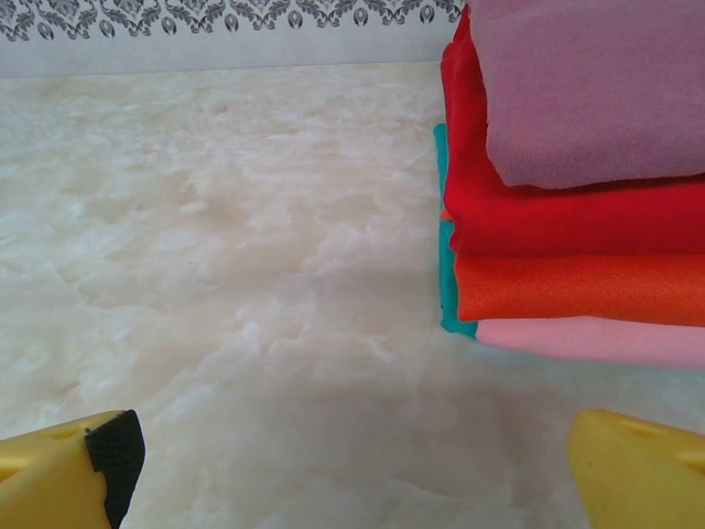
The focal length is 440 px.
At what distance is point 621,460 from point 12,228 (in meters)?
0.339

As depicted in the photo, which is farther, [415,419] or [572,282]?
[415,419]

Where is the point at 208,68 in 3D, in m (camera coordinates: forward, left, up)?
(0.423, 0.142, 0.197)

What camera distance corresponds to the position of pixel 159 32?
0.402 meters

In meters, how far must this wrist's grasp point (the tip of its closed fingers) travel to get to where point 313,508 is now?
0.085

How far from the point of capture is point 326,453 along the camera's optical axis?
17.2 cm

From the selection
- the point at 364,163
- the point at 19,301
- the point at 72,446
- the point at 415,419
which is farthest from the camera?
the point at 364,163

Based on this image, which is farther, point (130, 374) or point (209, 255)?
point (209, 255)

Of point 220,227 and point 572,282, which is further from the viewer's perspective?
point 220,227

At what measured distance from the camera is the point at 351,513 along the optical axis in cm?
15.7

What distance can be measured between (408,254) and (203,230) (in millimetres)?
126

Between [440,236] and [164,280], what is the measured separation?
156mm

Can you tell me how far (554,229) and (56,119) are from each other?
412mm

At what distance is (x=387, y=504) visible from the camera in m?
0.158

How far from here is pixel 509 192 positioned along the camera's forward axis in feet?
0.496

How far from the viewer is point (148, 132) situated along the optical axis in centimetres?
34.9

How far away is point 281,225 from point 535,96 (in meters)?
0.172

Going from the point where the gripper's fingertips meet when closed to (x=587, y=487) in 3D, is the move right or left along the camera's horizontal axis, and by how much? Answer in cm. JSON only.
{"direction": "right", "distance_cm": 4.8}

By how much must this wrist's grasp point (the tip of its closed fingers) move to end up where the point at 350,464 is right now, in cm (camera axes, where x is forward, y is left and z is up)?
(7.5, 0.1, -4.1)

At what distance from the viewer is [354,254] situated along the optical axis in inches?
9.68

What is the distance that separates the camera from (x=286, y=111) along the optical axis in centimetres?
36.1

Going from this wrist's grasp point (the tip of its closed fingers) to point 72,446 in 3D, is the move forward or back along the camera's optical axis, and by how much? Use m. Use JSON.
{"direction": "back", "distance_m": 0.020}

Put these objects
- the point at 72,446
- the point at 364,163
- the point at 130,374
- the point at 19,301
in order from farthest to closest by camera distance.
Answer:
the point at 364,163 > the point at 19,301 > the point at 130,374 > the point at 72,446

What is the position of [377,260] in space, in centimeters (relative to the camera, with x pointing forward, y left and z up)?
(24.2, -1.4, 0.5)

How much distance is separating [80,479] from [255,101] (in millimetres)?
354

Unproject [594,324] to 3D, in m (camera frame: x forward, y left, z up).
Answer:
(0.165, -0.093, -0.021)

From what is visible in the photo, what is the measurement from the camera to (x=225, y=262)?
246 mm
